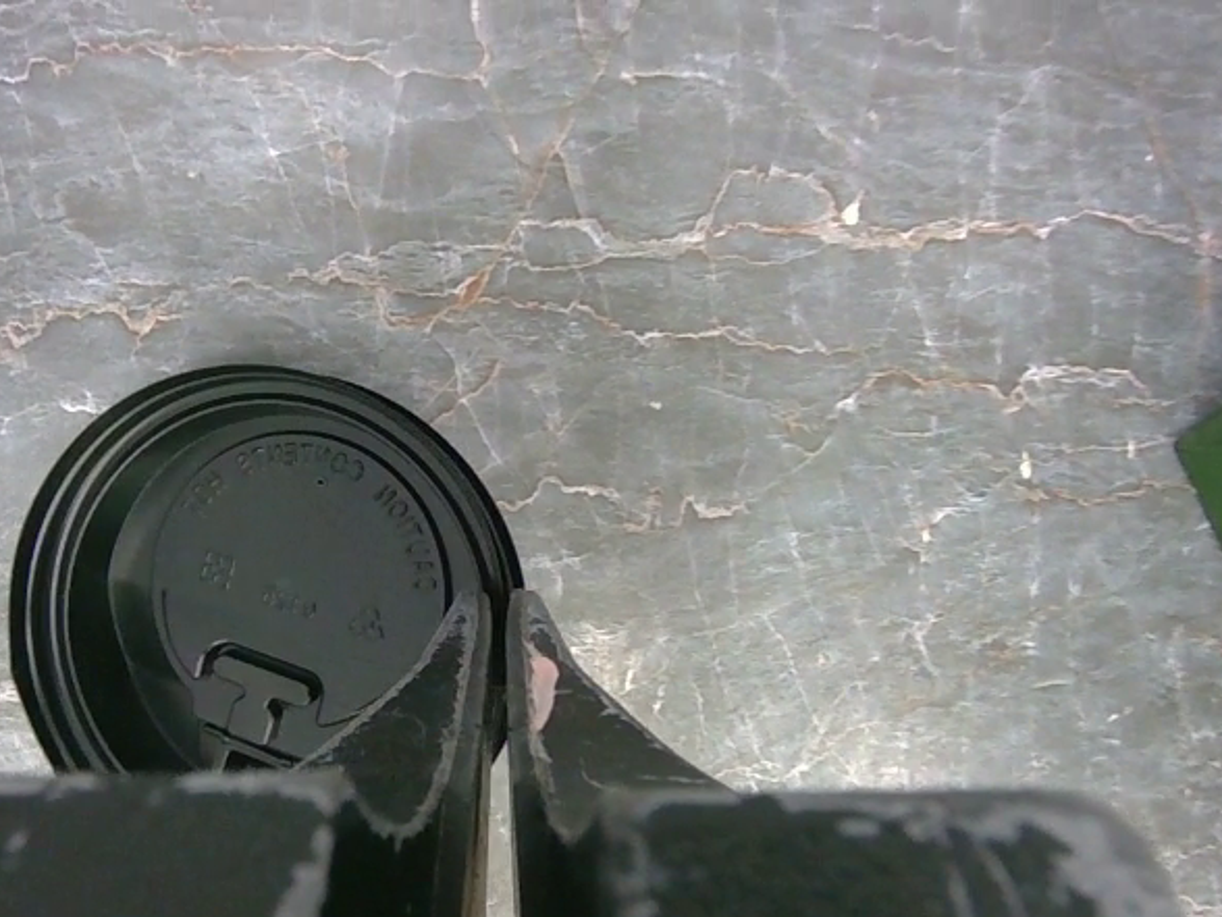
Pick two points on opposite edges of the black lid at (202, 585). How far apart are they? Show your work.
Real span ≈ 9.4 cm
Opposite edges: (29, 714), (422, 423)
Span in the image = √((422 − 29)² + (714 − 423)²) = 489 px
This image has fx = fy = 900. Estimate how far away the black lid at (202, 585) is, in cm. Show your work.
Distance from the camera = focal length × real span / span in the image = 900 × 9.4 / 489 = 17.3 cm
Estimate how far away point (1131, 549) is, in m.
0.236
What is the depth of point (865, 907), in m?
0.031
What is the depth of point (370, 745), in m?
0.085
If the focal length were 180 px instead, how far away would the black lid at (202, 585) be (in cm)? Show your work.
Distance from the camera = focal length × real span / span in the image = 180 × 9.4 / 489 = 3.5 cm
